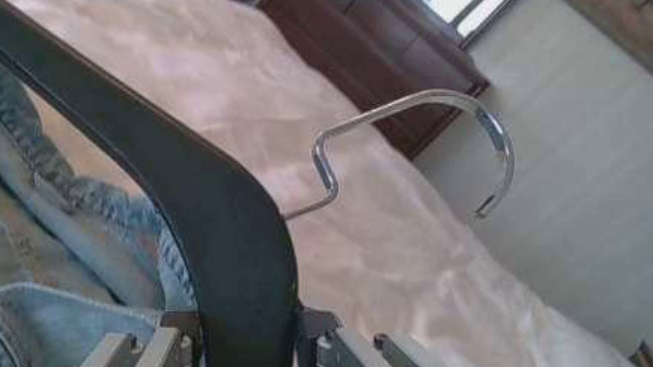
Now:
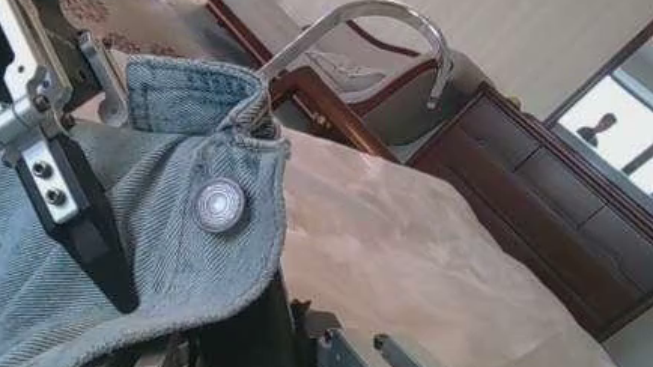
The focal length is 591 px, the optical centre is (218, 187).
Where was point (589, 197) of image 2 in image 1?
[404, 31]
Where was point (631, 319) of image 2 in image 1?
[438, 133]
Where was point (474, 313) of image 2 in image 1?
[248, 90]
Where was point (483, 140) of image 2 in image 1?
out of view
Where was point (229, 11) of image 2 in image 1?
out of view
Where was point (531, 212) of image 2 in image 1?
[359, 50]
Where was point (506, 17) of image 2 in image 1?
out of view
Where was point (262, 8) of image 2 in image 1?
out of view
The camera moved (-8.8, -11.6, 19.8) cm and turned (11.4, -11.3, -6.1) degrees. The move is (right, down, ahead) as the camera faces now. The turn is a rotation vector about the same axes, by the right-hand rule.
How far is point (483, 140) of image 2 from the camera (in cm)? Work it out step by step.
In image 1: out of view, so can't triangulate
Depth ≈ 278.2 cm
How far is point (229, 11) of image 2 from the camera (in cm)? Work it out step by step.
In image 1: out of view, so can't triangulate
Depth ≈ 346.3 cm
